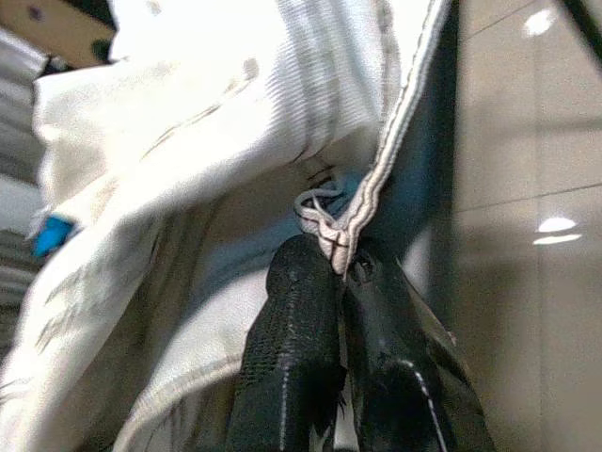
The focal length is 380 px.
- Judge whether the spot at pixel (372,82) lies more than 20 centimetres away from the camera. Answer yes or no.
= No
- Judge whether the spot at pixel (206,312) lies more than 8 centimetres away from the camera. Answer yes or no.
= Yes
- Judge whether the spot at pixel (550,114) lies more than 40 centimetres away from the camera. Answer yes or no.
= Yes
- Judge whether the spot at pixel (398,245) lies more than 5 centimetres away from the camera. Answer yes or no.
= Yes
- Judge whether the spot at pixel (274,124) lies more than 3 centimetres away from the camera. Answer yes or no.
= Yes
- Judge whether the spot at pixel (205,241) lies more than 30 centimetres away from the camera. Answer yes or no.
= No
